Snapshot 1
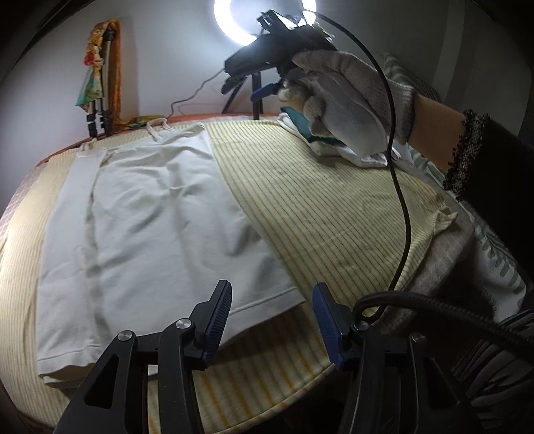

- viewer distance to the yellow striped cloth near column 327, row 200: 285mm
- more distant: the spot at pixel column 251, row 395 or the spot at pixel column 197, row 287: The spot at pixel column 197, row 287
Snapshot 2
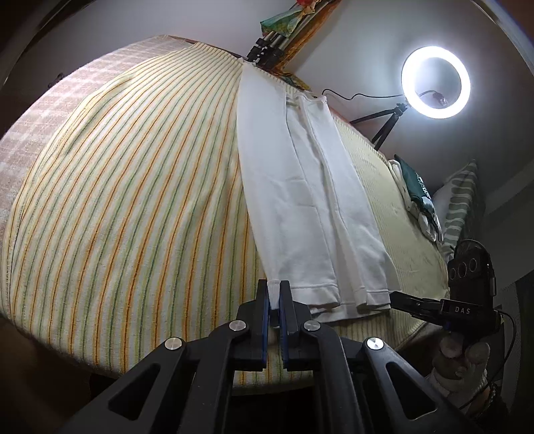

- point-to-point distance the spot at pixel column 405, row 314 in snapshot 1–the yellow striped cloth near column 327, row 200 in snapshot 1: 187mm
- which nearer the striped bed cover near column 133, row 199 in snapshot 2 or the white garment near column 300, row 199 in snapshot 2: The striped bed cover
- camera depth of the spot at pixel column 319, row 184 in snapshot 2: 237mm
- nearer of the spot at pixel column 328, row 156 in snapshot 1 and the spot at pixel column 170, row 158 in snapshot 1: The spot at pixel column 170, row 158 in snapshot 1
